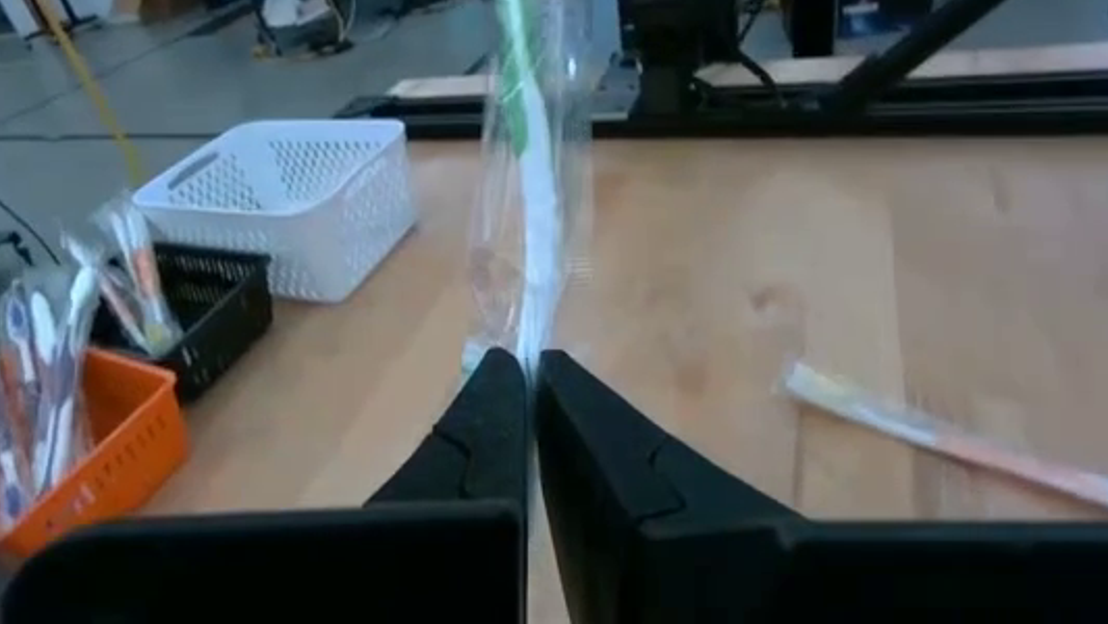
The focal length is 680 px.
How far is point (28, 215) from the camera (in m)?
3.141
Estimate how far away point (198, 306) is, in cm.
52.9
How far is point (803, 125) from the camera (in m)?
0.553
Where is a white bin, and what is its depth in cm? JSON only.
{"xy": [292, 190], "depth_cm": 63.6}
